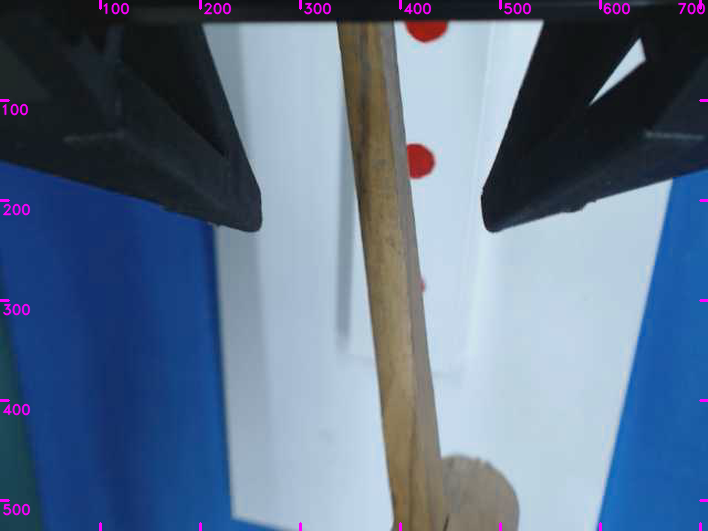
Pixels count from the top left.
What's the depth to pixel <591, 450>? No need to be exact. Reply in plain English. Roughly 41 centimetres.
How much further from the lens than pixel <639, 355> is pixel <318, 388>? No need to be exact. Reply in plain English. Pixel <318, 388> is 6 centimetres farther back.
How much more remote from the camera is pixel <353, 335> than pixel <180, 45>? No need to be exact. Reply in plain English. I'd say 27 centimetres.
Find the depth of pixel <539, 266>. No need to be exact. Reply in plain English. It's roughly 37 centimetres from the lens.
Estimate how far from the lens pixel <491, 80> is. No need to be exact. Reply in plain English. I'd say 34 centimetres.
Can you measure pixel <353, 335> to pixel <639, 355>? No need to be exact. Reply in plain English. The distance is about 15 centimetres.
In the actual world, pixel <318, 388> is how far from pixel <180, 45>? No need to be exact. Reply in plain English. Around 34 centimetres, point to point.
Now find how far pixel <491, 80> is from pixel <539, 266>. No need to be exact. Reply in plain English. Somewhere around 10 centimetres.
